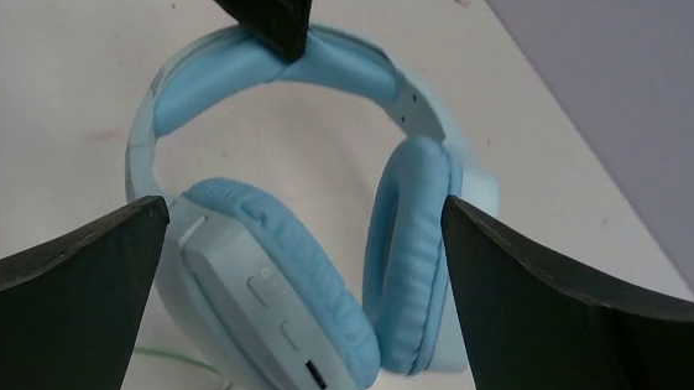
which way would the curved headband near [228, 61] have to go, left or right, to be in the middle of the frame horizontally?
=> right
Down or up in the picture: which way must the curved headband near [228, 61] go to end up at the earcup near [280, 233]?
=> down
Which direction on screen, down or up, brings the headphones near [246, 282] to the curved headband near [228, 61]?
=> up
Spatially speaking, is the gripper on the right-hand side of the headphones near [246, 282]? Yes or no?
=> Yes
Based on the image, should the gripper go right or left to steer clear of the earcup near [280, 233]?
=> right
Does moving the curved headband near [228, 61] to where the earcup near [280, 233] is mean moving it farther from the camera or closer to the camera?
=> closer
